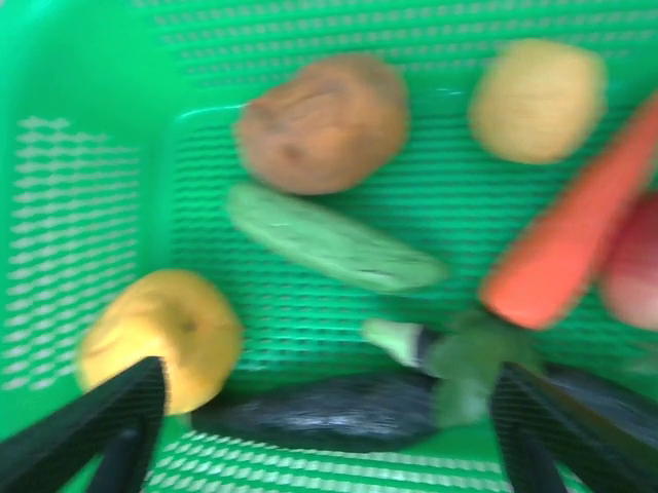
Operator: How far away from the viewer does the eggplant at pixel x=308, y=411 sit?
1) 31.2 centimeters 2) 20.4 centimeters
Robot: 2)
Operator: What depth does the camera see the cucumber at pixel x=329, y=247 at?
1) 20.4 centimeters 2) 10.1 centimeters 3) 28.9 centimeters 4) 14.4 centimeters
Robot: 1)
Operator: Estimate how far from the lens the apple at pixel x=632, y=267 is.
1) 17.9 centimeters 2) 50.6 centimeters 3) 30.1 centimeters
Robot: 1)
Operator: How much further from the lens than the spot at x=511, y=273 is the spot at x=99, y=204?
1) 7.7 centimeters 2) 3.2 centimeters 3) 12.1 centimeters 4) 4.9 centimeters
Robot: 2)
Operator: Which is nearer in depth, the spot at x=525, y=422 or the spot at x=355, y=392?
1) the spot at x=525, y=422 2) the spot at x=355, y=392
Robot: 1)
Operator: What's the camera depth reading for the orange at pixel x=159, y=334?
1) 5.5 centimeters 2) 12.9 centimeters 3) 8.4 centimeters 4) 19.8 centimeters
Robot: 4)
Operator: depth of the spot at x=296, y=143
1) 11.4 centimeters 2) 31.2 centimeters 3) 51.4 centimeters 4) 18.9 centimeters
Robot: 4)
